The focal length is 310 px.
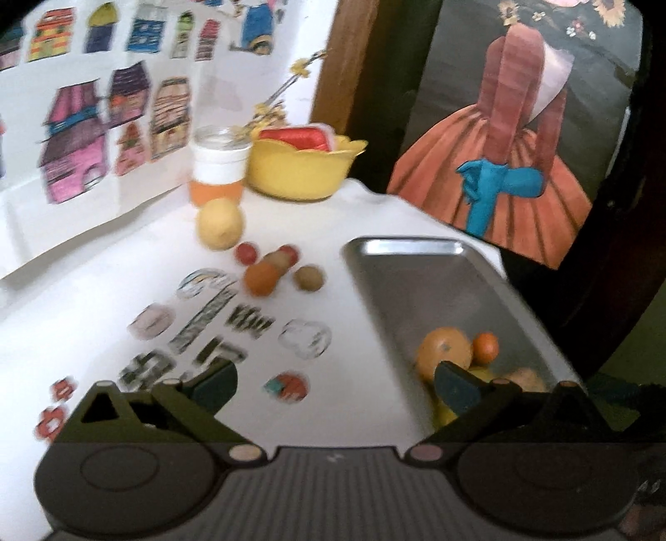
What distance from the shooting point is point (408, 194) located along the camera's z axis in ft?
2.612

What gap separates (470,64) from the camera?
1.807 feet

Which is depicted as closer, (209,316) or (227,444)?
(227,444)

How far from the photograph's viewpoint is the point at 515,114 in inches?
23.17

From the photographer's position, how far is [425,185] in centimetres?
76.7

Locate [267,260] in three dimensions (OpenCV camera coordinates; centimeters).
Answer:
(-6.7, -2.8, 29.5)

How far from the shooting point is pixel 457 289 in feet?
1.171

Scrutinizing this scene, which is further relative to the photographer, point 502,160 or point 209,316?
point 502,160

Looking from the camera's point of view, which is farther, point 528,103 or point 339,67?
point 528,103

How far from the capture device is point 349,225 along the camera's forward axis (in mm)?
444

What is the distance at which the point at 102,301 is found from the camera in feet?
0.716

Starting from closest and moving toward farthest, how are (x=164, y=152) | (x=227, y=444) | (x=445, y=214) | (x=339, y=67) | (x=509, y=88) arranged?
(x=227, y=444), (x=164, y=152), (x=339, y=67), (x=509, y=88), (x=445, y=214)

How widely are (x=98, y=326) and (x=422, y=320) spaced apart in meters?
0.303

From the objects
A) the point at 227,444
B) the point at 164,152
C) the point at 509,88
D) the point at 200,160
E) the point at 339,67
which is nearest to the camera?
the point at 227,444

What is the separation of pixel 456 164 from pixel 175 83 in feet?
2.215

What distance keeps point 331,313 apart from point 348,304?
0.95 inches

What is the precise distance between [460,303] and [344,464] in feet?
1.038

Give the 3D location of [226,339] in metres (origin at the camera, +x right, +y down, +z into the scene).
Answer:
(-0.086, 0.039, 0.230)

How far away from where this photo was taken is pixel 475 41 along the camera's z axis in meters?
0.511

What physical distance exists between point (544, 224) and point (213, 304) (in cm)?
86.6

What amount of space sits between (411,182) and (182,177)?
59.4cm

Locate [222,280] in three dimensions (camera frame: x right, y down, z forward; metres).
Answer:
(-0.110, -0.009, 0.285)

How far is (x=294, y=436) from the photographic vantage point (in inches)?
7.10
